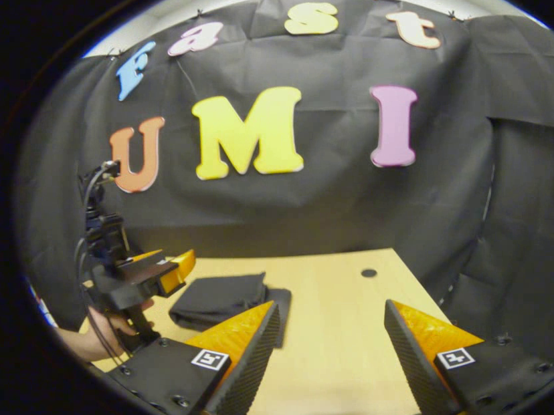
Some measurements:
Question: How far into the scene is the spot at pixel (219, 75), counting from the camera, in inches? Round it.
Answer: 25 inches

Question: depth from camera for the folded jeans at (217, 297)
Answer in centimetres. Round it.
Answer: 56 centimetres

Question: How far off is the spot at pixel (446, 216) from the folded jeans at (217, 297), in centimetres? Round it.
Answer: 85 centimetres

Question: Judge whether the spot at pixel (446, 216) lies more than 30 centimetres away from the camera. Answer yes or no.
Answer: yes

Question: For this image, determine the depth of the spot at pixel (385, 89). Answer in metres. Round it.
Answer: 0.54 metres

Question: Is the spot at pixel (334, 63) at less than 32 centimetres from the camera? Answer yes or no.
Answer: no

